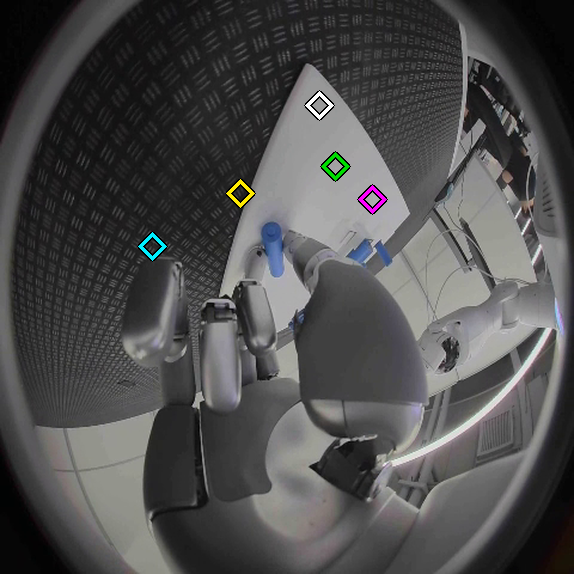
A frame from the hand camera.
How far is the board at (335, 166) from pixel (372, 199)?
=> 8.7 centimeters.
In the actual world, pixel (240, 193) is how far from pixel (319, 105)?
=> 5.8 centimeters.
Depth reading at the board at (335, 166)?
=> 9.8 centimeters.
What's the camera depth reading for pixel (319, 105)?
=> 6.1 centimeters.
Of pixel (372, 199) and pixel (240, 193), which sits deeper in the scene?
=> Pixel (372, 199).
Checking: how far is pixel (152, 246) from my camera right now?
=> 7.3 centimeters.
